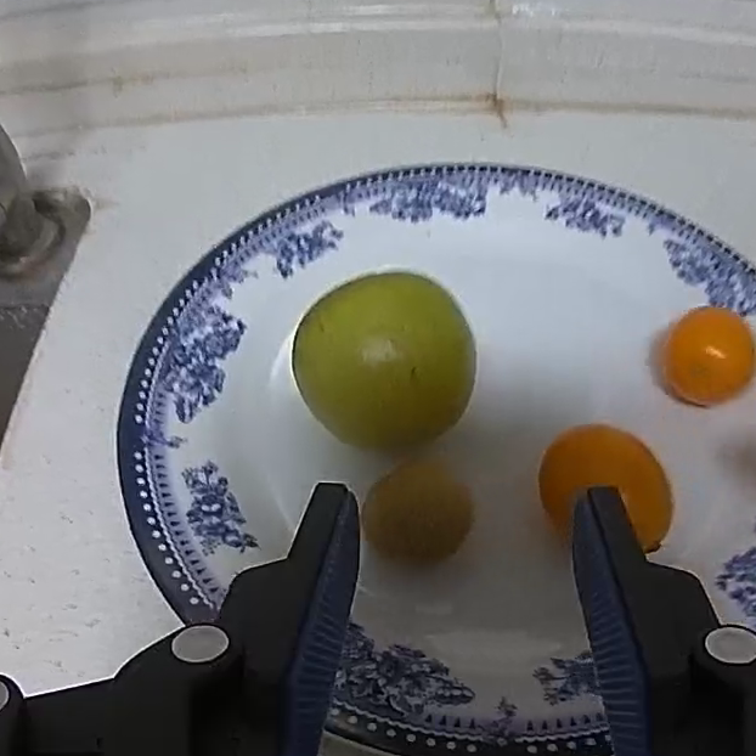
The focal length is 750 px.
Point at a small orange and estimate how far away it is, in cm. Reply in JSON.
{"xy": [592, 453], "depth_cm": 18.0}
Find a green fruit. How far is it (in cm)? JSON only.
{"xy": [383, 354], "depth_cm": 18.5}
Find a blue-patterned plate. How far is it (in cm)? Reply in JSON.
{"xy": [565, 272], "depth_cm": 26.6}
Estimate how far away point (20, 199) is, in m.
0.272
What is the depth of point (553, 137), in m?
0.343
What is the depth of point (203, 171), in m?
0.310
